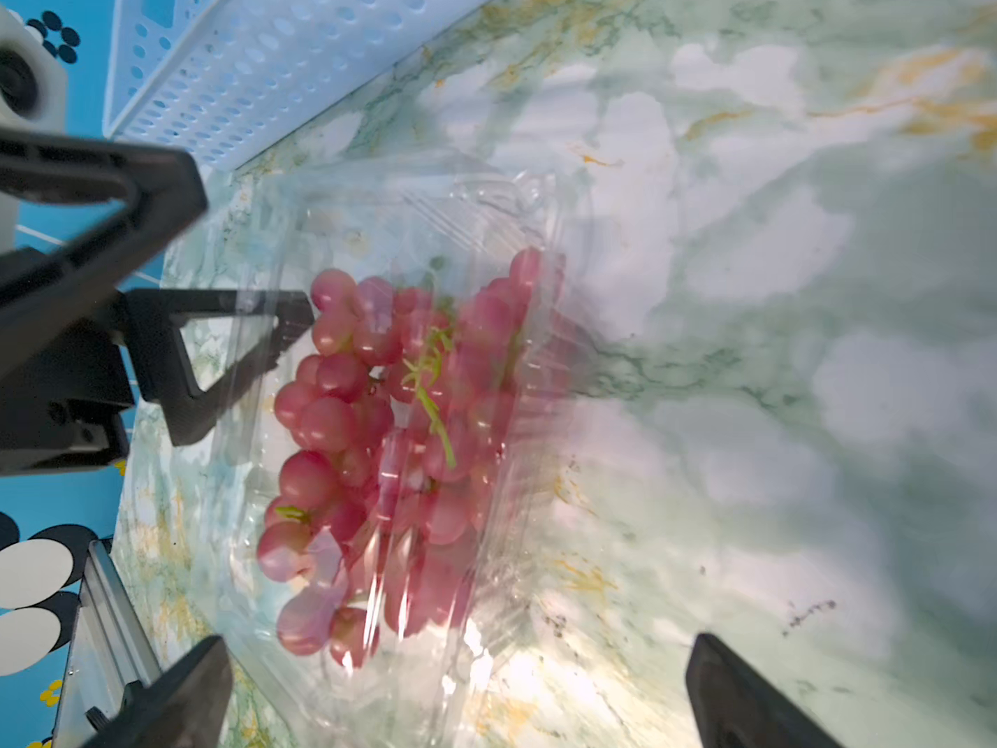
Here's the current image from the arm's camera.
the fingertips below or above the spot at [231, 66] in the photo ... below
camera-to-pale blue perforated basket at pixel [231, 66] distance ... 250 millimetres
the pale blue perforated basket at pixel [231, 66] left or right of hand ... left
